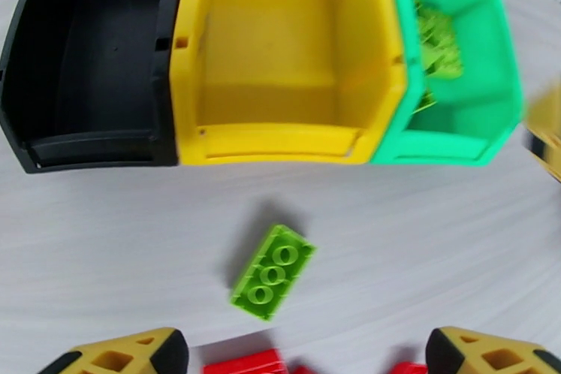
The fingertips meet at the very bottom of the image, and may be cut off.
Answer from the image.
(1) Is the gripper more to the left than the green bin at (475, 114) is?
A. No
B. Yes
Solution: B
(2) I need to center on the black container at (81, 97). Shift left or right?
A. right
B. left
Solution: B
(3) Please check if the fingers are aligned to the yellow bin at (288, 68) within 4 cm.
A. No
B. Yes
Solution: A
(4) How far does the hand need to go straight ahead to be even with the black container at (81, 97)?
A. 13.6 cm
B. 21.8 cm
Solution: A
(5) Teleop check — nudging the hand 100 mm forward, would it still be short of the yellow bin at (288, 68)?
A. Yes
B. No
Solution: A
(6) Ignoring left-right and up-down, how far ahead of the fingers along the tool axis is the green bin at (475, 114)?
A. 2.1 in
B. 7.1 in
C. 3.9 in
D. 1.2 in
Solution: B
